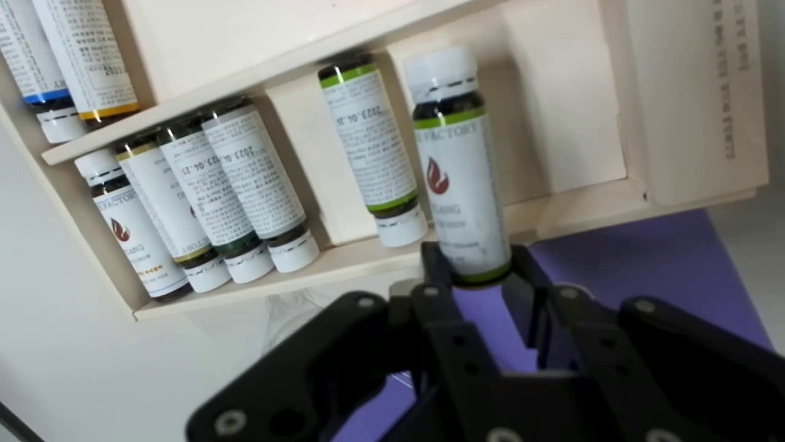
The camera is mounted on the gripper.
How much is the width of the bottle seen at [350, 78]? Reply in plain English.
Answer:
2.3 cm wide.
